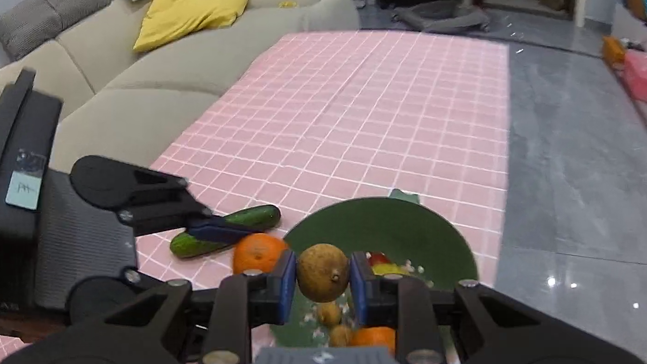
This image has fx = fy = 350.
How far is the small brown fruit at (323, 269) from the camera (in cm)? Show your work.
Physical size ≈ 2.2 cm
Opposite edges: (323, 243), (323, 302)
Size in pixels = 302 - 243 = 59 px
Depth = focal length · physical size / size in pixels = 350 · 2.2 / 59 = 13.1 cm
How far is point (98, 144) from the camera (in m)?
0.75
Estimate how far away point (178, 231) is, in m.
0.49
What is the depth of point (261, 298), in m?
0.09
